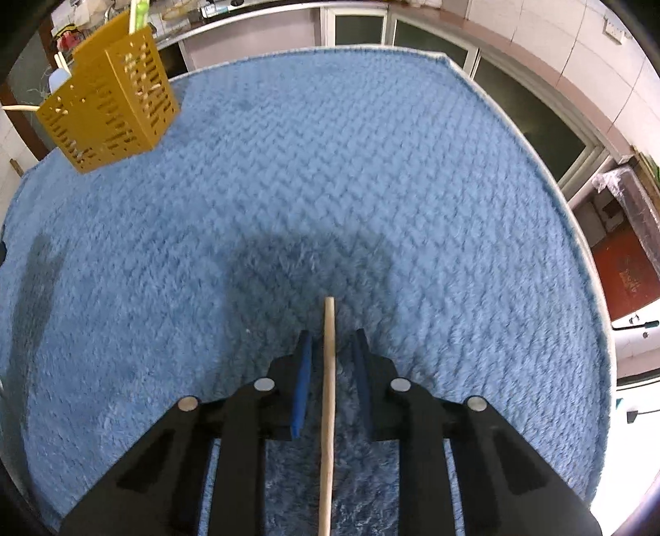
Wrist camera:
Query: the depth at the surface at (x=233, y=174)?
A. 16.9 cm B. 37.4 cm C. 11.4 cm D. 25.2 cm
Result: A.
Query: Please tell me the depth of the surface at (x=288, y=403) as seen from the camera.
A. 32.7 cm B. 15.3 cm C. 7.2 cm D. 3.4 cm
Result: C.
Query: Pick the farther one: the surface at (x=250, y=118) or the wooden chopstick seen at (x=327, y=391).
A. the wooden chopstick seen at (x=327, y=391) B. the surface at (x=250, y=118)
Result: B.
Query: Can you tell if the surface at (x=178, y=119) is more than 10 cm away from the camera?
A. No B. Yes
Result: B.
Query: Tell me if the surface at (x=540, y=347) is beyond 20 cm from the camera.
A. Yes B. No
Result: B.
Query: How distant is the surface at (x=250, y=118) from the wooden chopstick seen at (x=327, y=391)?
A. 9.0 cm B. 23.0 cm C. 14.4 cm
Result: B.
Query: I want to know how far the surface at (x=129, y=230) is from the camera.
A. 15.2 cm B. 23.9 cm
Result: A.
